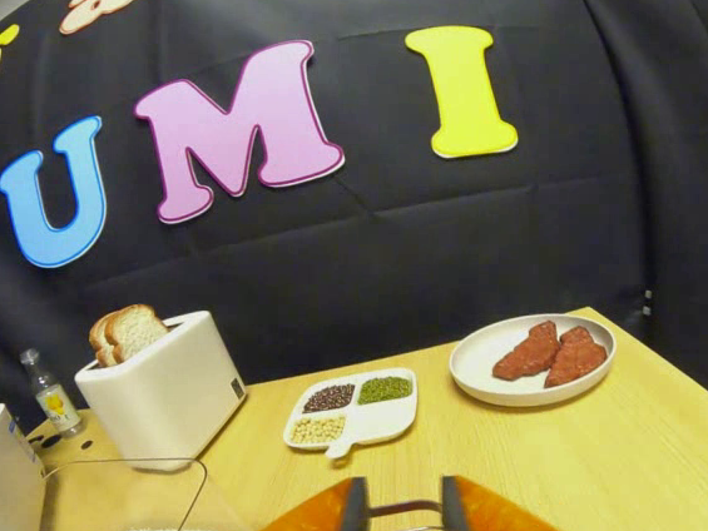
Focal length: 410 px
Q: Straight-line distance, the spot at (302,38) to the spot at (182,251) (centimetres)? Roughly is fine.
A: 49 cm.
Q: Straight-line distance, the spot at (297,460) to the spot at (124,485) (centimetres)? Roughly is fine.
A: 25 cm.
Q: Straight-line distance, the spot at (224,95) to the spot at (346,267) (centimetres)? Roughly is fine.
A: 43 cm.
